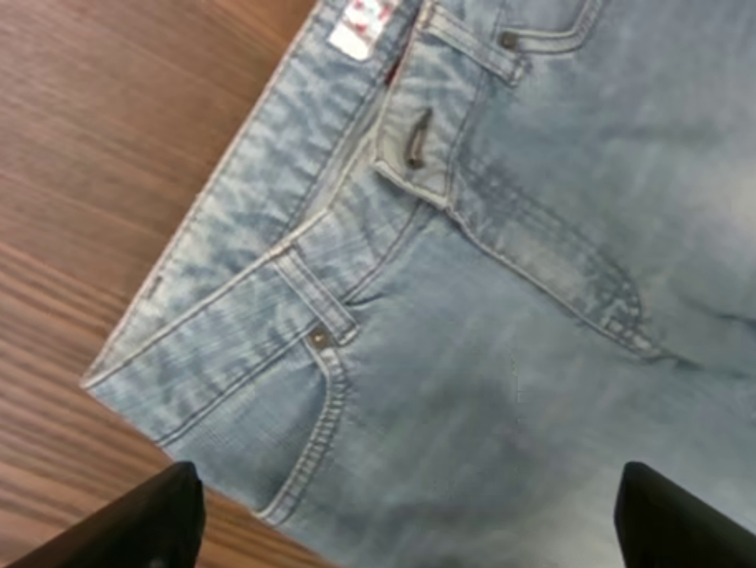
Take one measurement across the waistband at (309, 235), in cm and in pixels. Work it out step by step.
Physical size ≈ 8.3 cm
Edges: (212, 175), (372, 275)
Apparent size = √((372 − 212)² + (275 − 175)²) = 189 px
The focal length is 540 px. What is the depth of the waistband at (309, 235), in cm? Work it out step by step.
Distance from the camera = focal length × physical size ÷ apparent size = 540 × 8.3 ÷ 189 = 23.7 cm
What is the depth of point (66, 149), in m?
0.21
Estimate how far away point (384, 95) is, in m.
0.25
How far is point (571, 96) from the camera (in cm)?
27.8
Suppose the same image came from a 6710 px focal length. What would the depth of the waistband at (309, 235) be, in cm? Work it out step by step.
Distance from the camera = focal length × physical size ÷ apparent size = 6710 × 8.3 ÷ 189 = 294.7 cm
